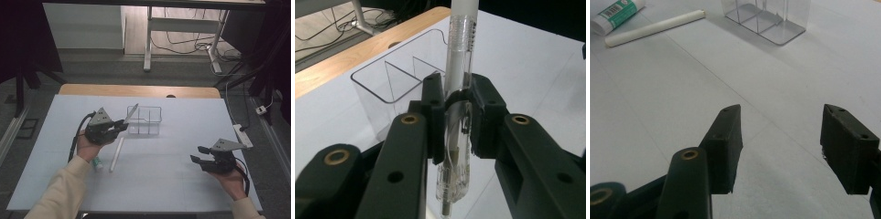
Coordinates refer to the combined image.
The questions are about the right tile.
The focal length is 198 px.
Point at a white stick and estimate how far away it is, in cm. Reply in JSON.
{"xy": [656, 28], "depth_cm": 28.7}
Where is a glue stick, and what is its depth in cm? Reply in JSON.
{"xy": [616, 14], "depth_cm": 29.7}
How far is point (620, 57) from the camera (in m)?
0.261
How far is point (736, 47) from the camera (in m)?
0.265
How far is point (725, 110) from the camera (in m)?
0.098
